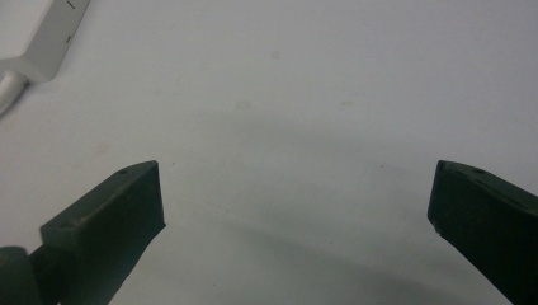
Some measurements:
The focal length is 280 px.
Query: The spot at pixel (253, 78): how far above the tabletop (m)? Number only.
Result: 0.000
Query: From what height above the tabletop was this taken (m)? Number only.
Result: 0.128
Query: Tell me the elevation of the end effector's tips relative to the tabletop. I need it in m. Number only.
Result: 0.026
